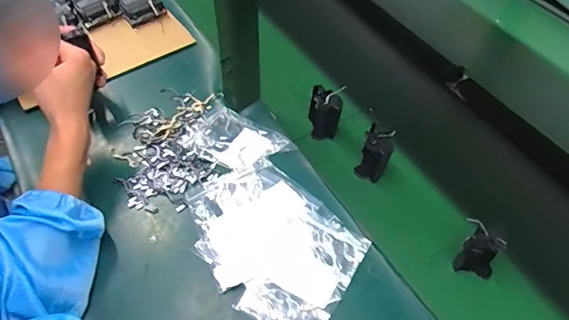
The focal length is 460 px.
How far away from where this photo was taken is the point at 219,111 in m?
0.694

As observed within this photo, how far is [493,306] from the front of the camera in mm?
542

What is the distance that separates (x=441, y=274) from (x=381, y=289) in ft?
0.265

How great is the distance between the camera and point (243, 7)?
57.2cm

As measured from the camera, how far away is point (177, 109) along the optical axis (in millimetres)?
704

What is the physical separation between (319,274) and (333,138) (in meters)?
0.225

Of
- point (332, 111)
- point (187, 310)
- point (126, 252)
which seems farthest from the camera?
point (332, 111)

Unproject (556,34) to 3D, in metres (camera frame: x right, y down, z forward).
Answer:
(0.550, -0.254, 0.924)

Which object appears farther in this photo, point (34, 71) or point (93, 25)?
point (93, 25)

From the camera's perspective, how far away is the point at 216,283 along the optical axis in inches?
20.82

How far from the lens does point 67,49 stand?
22.10 inches

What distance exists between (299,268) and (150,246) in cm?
18.9

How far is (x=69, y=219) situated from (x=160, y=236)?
4.46 inches

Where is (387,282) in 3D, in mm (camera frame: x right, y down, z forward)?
(123, 146, 544)

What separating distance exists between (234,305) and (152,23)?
54.7 centimetres

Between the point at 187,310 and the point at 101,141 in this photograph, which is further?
the point at 101,141

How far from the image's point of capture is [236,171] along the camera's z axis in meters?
0.613

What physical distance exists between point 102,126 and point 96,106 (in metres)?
0.031

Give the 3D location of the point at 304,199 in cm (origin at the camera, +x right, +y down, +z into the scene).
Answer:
(2.6, 5.2, 59.9)

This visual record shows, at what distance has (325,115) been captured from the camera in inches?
26.16

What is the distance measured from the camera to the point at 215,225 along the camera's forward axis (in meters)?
0.580

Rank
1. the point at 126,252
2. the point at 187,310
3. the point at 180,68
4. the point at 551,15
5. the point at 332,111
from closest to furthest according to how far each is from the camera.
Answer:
the point at 187,310, the point at 126,252, the point at 332,111, the point at 180,68, the point at 551,15
